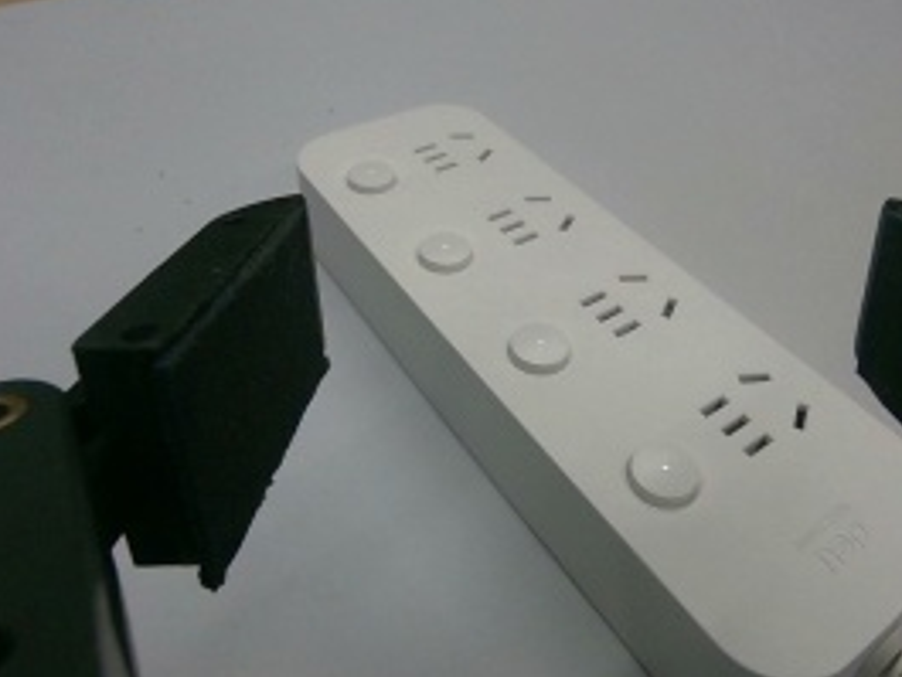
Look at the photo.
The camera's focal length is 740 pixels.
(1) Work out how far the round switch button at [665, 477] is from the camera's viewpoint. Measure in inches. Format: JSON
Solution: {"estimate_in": 5.9}
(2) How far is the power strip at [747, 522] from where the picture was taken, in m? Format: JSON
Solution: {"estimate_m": 0.145}
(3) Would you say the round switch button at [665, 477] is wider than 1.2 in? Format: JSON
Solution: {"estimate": false}
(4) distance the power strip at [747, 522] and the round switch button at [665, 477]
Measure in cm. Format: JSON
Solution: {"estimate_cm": 1.8}
